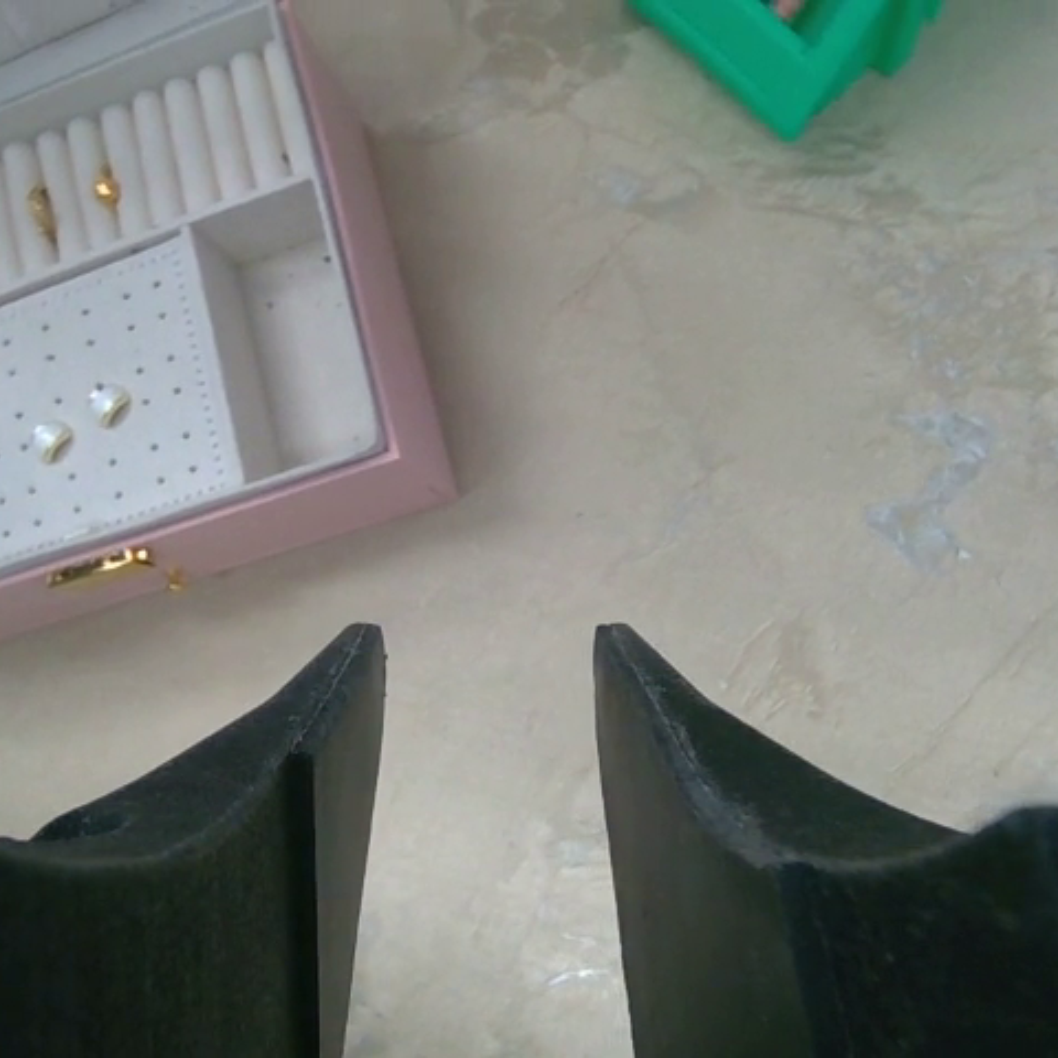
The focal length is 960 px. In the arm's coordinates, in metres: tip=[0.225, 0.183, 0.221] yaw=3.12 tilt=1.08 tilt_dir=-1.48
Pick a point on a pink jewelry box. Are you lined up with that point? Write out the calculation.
Pink jewelry box: pixel (294, 243)
Where the gripper would land if lowered straight down: (617, 683)
Gap right in the picture ≈ -0.109 m
Gap up in the picture ≈ 0.161 m
Picture right, in the arm's axes = (cos(yaw), sin(yaw)) = (cos(3.12), sin(3.12)) = (-1.000, 0.022)
Picture up, in the arm's axes = (-sin(yaw), cos(yaw)) = (-0.022, -1.000)
Move = gap right · picture right + gap up · picture up = -0.109 · (-1.000, 0.022) + 0.161 · (-0.022, -1.000) = (0.105, -0.163) m
Target = tip + move = (0.225, 0.183) + (0.105, -0.163) = (0.330, 0.020) m
Distance to move = √(0.105² + (-0.163)²) = 0.194 m
Lined up (within 0.02 m)? 0.194 ≥ 0.02, so no
